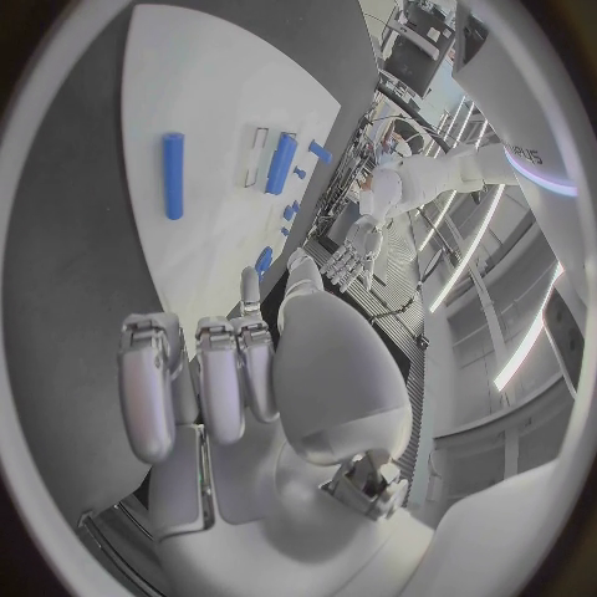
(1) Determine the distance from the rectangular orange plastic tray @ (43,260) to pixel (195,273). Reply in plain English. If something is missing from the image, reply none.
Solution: none
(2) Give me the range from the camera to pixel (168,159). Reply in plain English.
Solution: Estimated at 7.1 cm.
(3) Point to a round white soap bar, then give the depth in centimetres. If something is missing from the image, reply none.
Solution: none
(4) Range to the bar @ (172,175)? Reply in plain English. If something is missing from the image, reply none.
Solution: 8.0 cm.
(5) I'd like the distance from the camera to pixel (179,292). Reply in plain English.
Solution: Depth: 17.3 cm.
